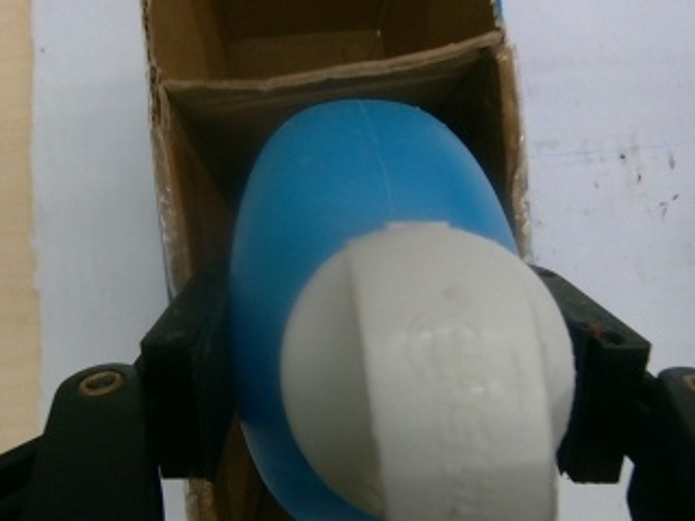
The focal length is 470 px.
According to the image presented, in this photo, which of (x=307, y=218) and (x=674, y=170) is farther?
(x=674, y=170)

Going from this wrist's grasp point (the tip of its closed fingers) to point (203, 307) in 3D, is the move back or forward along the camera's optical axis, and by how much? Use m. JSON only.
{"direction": "back", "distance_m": 0.035}

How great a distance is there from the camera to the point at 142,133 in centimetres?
29.6

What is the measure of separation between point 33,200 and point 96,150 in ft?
0.173

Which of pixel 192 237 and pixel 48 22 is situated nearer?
pixel 192 237

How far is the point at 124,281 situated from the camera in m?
0.292

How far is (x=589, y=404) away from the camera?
0.073m

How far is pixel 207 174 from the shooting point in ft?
0.548

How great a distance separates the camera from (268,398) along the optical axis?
0.074 metres

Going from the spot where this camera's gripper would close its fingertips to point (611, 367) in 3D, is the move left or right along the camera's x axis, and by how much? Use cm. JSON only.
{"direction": "right", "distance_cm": 3.5}

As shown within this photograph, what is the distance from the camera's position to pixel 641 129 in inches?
12.17

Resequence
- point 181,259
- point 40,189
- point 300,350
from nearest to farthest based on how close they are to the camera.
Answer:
1. point 300,350
2. point 181,259
3. point 40,189

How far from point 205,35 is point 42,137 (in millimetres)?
159

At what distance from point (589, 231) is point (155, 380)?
300mm

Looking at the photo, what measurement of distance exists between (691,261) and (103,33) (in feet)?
1.331

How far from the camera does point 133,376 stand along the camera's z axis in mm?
67

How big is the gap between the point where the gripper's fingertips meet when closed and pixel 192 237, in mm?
57

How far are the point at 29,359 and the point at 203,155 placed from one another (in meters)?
0.230

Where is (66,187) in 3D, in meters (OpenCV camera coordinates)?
(-0.181, -0.047, 0.294)

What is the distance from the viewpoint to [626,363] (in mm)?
71

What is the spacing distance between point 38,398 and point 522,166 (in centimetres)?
31.8

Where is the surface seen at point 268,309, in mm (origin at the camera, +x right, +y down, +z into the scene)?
(-13, 8, 74)

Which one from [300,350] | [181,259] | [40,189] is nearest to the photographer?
[300,350]

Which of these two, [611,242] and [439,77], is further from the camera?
[611,242]

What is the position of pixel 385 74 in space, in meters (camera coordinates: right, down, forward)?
(0.011, -0.054, 0.137)

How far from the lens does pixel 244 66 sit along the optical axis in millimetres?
292

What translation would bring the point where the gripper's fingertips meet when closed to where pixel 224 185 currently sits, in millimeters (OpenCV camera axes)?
(-54, -38, 76)
